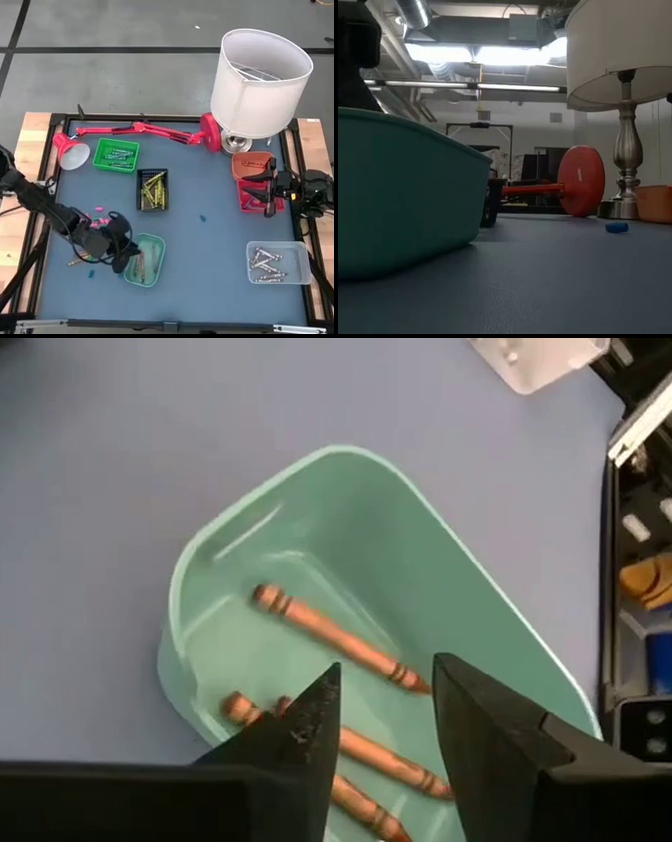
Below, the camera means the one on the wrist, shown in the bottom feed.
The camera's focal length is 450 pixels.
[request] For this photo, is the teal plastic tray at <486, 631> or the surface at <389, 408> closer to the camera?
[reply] teal plastic tray at <486, 631>
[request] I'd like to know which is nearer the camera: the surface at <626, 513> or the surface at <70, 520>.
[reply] surface at <70, 520>
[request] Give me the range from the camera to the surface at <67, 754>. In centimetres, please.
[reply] 13.2
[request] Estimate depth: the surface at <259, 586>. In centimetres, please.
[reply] 18.1
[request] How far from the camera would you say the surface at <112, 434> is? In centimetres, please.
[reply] 17.3
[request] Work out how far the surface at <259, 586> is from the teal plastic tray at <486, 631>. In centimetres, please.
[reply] 9.3
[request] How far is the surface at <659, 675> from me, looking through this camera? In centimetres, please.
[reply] 219.2
